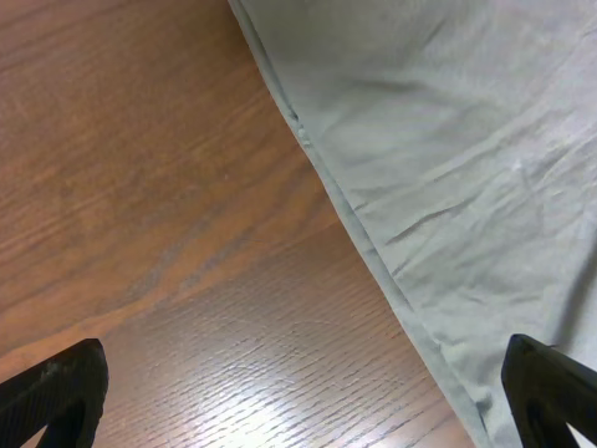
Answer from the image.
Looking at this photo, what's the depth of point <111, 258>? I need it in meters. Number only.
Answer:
0.27
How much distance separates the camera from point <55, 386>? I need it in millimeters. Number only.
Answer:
80
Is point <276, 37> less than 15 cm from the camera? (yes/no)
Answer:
No.
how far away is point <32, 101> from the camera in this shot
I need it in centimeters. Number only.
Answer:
27
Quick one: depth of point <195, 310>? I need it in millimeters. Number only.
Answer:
273
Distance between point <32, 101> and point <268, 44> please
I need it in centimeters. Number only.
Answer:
16
